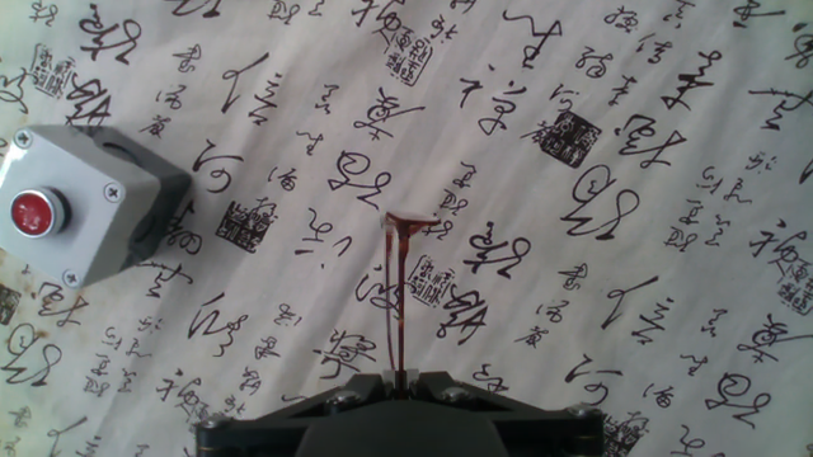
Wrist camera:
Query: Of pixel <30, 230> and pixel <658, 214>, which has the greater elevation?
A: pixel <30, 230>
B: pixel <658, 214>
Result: A
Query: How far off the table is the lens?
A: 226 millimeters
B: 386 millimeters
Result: B
